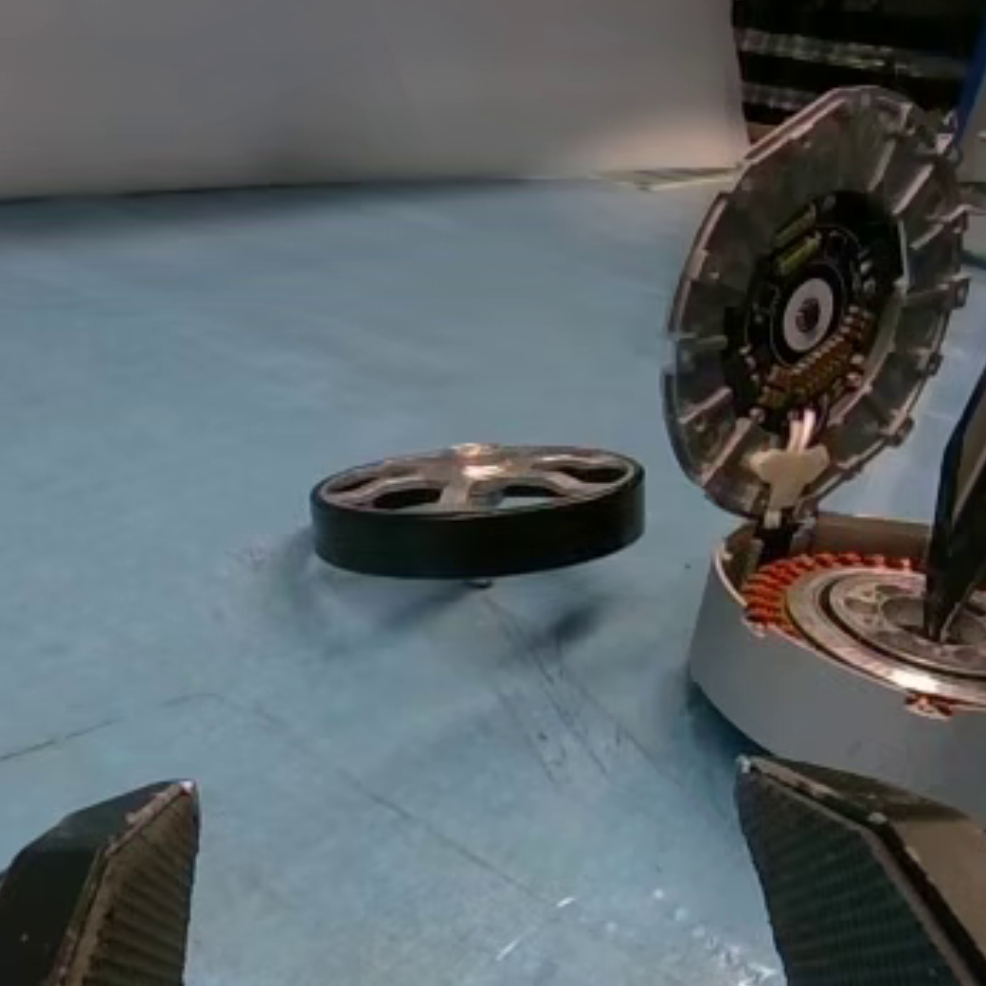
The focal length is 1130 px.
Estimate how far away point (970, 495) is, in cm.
22.0
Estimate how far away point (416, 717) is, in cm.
23.4
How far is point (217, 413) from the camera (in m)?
0.38
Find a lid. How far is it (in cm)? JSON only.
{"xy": [819, 291], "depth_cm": 24.3}
